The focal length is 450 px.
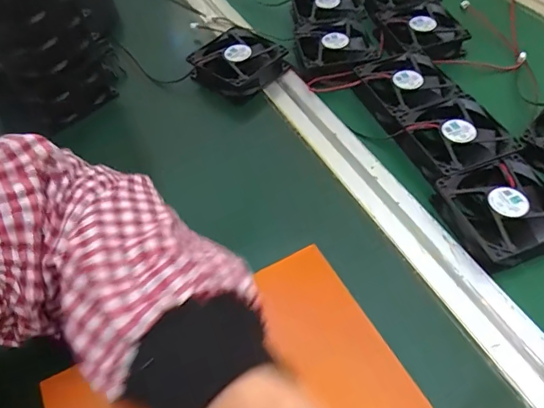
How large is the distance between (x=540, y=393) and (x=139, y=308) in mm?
253

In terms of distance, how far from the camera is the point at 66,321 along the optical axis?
218mm

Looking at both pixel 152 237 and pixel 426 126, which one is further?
pixel 426 126

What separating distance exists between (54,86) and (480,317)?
1.394 feet

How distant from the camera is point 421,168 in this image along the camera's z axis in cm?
39.3

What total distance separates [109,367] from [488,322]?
0.250 meters

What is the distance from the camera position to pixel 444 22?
19.68 inches

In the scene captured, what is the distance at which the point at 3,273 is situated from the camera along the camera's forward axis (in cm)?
22.8

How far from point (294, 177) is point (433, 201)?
33.8 centimetres

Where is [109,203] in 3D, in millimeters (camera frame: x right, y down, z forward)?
(-91, 0, 251)

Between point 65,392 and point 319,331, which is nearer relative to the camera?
point 65,392

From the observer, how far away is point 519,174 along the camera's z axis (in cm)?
36.9

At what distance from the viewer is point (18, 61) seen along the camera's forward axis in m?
0.421

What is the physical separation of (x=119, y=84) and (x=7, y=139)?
0.821ft

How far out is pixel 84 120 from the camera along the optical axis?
1.534ft

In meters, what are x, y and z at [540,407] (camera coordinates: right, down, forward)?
(0.168, 0.127, 0.279)

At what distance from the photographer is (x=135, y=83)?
50.0cm

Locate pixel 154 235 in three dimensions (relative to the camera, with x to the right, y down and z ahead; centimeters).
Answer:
(-6.2, 1.7, 23.9)

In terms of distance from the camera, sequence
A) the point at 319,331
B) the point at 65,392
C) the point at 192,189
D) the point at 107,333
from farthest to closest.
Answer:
the point at 192,189 > the point at 319,331 > the point at 65,392 > the point at 107,333

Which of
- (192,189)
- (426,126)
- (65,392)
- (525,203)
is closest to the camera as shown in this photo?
(65,392)

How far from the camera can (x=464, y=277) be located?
33.4cm

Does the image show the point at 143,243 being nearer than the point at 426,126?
Yes

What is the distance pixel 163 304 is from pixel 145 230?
5.8cm
